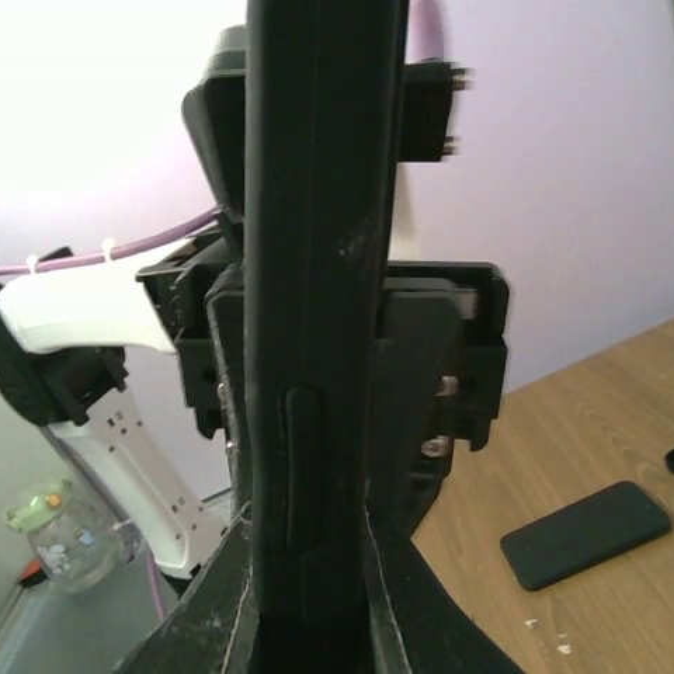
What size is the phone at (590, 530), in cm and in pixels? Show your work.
Physical size ≈ 14.7 cm
Edge pixels: (511, 567), (654, 502)
Apparent size = √((654 − 511)² + (567 − 502)²) = 157 px
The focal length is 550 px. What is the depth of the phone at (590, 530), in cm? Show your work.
Depth = focal length × physical size ÷ apparent size = 550 × 14.7 ÷ 157 = 51.5 cm
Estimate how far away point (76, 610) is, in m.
0.836
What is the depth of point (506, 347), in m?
0.177
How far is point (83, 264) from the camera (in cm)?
37.9
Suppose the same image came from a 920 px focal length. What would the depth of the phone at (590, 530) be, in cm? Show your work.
Depth = focal length × physical size ÷ apparent size = 920 × 14.7 ÷ 157 = 86.1 cm
